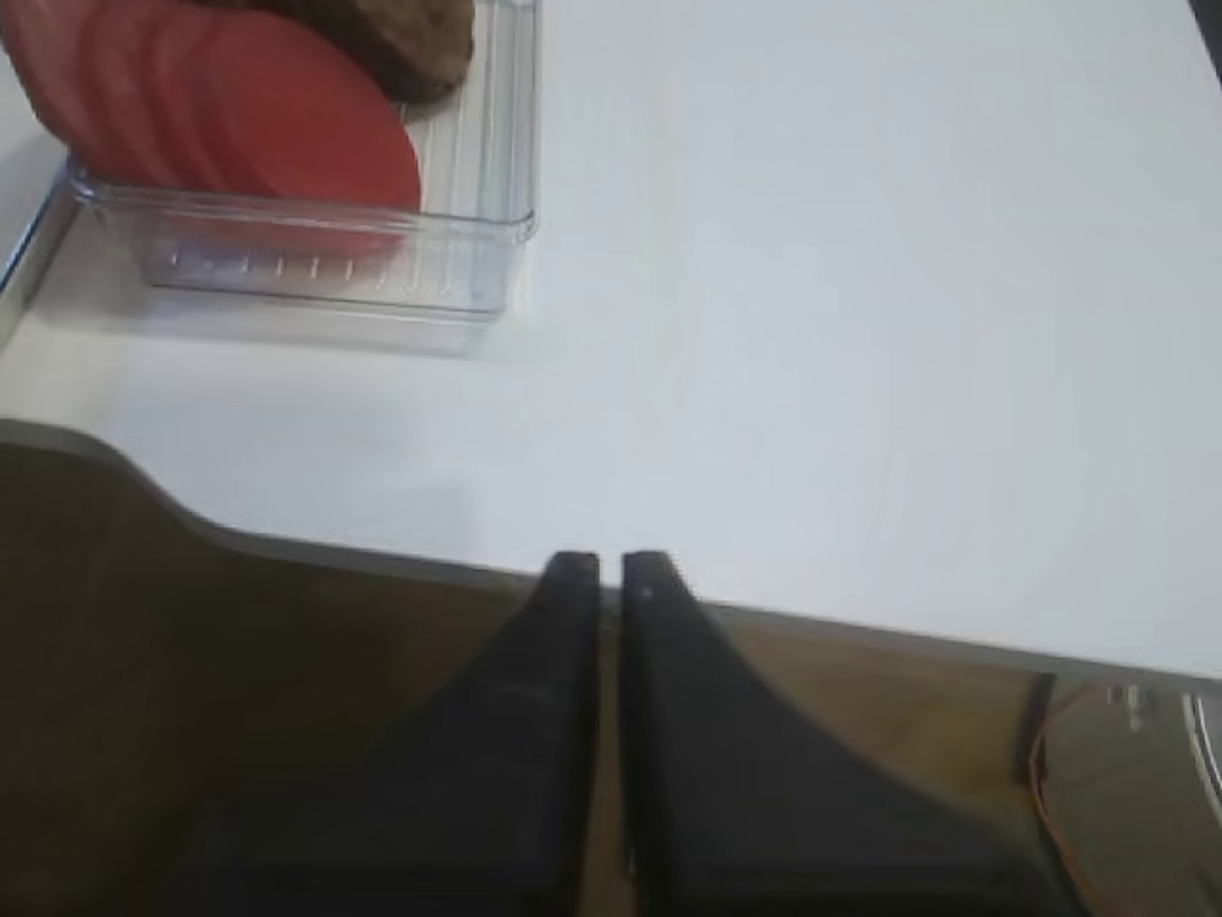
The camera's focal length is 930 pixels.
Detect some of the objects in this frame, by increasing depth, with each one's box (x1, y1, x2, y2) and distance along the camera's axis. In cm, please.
- red round object: [0, 0, 118, 178], 25.2 cm
- red round object: [80, 0, 185, 187], 26.5 cm
- red round object: [141, 4, 239, 191], 27.9 cm
- red round object: [197, 13, 420, 210], 28.8 cm
- clear plastic basket: [69, 0, 538, 319], 33.5 cm
- brown fuzzy object: [197, 0, 474, 105], 34.5 cm

